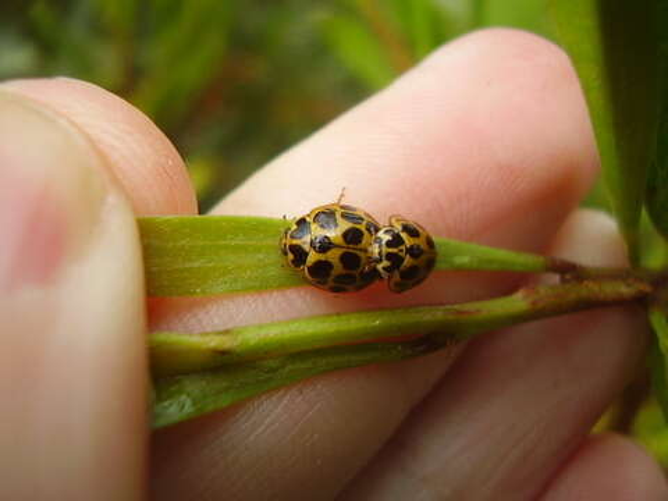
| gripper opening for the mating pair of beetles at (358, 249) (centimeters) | 0.6 |
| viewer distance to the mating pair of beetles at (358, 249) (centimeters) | 7.6 |
